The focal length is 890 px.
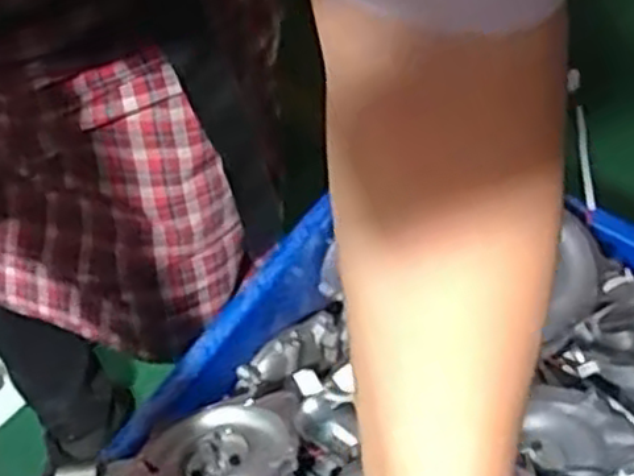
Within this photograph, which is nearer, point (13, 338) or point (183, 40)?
point (183, 40)

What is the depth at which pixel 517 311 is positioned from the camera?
0.30 meters

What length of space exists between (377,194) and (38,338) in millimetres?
731

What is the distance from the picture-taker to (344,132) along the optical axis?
314 mm

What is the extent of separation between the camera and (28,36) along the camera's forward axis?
1.531 ft

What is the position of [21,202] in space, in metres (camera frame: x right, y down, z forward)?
(-0.220, -0.026, 0.662)

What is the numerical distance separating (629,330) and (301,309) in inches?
10.71

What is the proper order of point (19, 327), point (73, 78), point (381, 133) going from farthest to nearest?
point (19, 327)
point (73, 78)
point (381, 133)

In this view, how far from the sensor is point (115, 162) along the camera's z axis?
1.989ft

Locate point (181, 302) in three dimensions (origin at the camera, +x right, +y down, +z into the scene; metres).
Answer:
(-0.108, 0.051, 0.705)

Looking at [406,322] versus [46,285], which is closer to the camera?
[406,322]

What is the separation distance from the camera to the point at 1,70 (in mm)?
485

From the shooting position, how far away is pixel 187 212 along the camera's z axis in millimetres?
634

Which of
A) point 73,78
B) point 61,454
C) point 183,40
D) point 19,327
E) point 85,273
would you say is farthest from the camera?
point 61,454

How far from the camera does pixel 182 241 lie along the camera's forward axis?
2.145 feet

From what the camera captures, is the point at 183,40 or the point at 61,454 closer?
the point at 183,40

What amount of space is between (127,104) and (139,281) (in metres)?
0.16

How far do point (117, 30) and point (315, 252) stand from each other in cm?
29.0

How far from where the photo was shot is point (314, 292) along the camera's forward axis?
73.2cm

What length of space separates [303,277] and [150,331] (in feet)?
0.43

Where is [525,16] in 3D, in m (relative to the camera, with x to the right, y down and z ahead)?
(0.066, -0.070, 0.283)

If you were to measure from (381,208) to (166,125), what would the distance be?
314 mm

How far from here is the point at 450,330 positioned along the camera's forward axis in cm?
30.3
